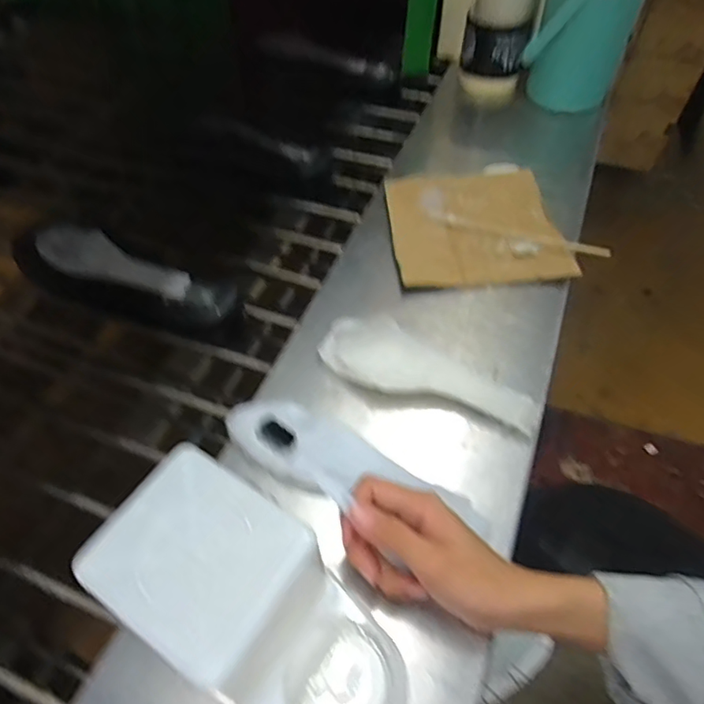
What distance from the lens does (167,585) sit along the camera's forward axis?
0.955 ft

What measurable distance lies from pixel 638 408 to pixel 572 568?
3.414 feet

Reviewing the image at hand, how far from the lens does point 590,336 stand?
61.65 inches

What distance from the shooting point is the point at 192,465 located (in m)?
0.332

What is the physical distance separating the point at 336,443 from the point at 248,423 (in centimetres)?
7.4

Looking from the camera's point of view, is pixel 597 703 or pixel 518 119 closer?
pixel 597 703

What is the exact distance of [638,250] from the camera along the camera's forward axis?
176.4 centimetres

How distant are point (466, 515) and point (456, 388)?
10.9cm

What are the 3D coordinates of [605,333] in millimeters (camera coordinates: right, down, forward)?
(710, -55, 1572)

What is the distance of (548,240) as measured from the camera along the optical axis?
591mm

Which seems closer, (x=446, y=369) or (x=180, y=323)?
(x=446, y=369)

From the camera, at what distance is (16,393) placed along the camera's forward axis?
863 mm

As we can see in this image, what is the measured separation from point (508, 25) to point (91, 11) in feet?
2.642

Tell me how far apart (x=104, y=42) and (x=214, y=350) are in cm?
81.8

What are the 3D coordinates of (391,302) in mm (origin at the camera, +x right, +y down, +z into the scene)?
(40, -51, 561)

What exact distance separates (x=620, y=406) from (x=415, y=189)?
108.8 centimetres

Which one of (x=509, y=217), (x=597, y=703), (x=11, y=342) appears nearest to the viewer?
(x=597, y=703)

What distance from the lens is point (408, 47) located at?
0.889 m

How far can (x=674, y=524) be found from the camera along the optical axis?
0.584m

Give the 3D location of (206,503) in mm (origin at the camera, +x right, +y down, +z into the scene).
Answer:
(-86, 88, 317)

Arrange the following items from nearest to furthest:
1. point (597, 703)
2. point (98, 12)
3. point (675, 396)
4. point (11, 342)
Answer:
point (597, 703) < point (11, 342) < point (98, 12) < point (675, 396)

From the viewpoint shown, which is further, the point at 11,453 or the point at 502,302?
the point at 11,453

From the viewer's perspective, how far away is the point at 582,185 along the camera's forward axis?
0.671m
